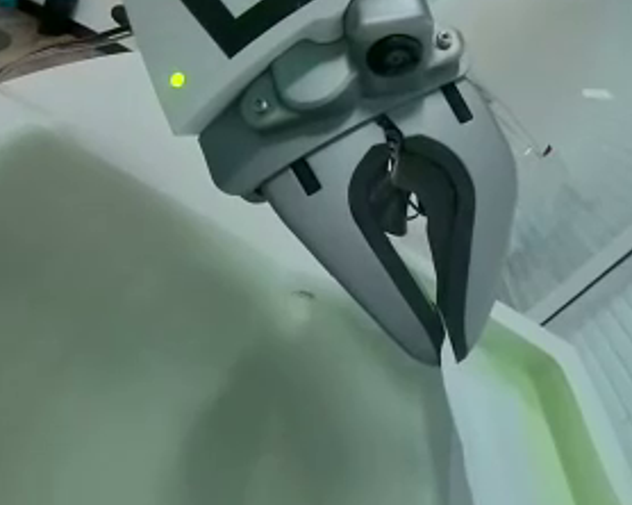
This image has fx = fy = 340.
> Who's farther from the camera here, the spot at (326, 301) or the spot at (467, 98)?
The spot at (326, 301) is further away.
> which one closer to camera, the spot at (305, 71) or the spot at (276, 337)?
Going with the spot at (305, 71).
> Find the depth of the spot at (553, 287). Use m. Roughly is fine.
0.36 m, roughly.
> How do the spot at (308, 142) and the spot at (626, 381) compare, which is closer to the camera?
The spot at (308, 142) is closer.
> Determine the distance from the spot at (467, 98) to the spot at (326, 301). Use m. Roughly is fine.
They're about 0.16 m apart.
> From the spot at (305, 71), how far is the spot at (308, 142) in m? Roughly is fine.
It comes to 0.02 m.
